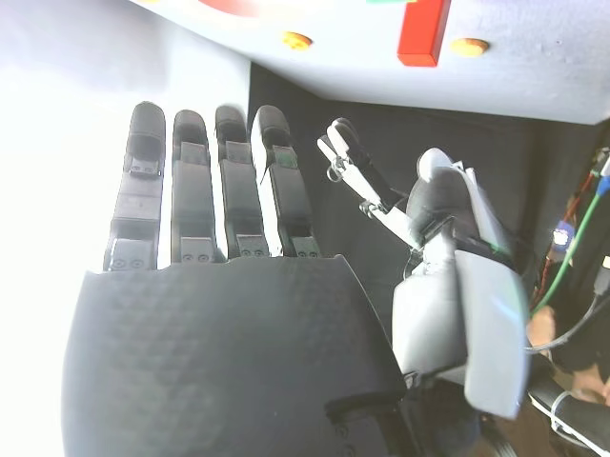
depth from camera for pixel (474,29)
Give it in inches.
It's roughly 11.5in from the lens.
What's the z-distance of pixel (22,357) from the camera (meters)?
Close to 0.371m.
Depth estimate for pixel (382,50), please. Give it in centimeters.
About 40.6cm.
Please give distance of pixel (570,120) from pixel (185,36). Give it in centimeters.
They're about 70.0cm apart.
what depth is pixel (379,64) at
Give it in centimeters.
I'd say 46.7cm.
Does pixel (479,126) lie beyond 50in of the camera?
No.
